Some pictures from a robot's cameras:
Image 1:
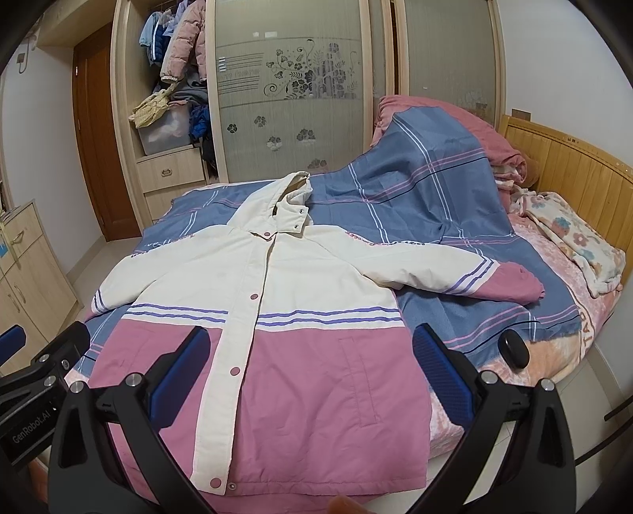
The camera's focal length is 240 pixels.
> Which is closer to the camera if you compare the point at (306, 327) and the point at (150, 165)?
The point at (306, 327).
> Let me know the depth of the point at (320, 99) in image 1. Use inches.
41.2 inches.
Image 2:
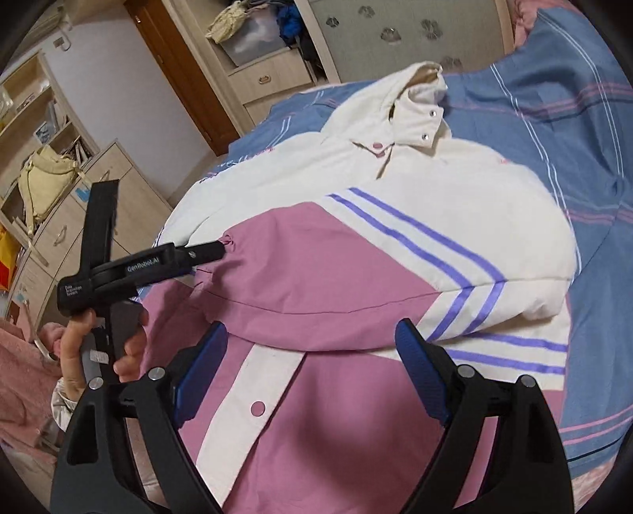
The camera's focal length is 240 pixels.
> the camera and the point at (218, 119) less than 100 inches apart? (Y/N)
Y.
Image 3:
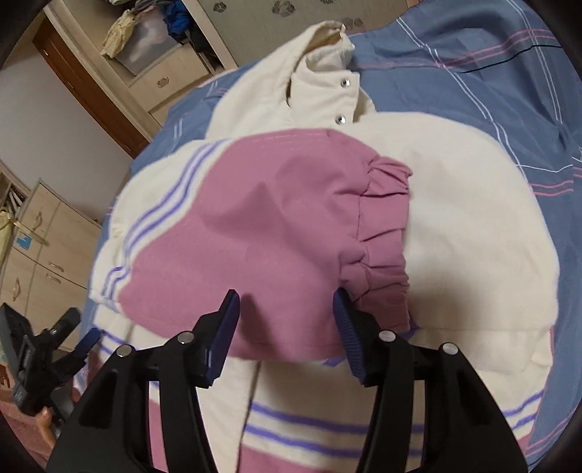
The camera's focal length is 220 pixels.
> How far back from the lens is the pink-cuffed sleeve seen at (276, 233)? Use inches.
5.6 inches.
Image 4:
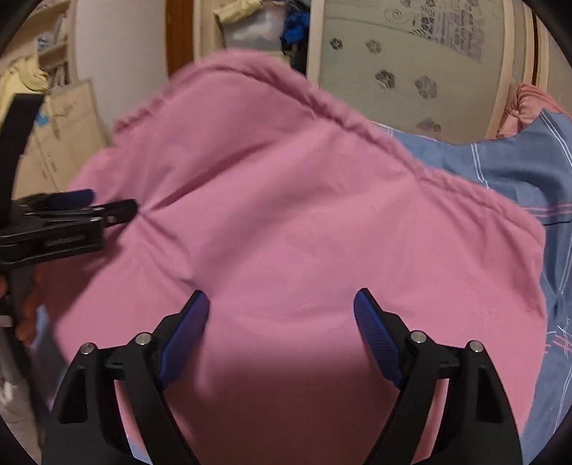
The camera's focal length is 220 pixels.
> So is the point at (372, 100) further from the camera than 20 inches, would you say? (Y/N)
Y.
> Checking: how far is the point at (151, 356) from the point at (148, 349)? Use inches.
0.1 inches.
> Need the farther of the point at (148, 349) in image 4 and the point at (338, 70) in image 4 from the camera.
The point at (338, 70) in image 4.
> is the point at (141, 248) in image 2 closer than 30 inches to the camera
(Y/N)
N.
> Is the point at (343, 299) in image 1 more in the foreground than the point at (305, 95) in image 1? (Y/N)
Y.
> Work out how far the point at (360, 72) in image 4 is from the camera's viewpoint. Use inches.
26.4 inches.
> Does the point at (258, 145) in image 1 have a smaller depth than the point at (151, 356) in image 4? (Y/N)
N.
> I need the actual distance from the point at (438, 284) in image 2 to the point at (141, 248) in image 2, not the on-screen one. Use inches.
62.4 inches.
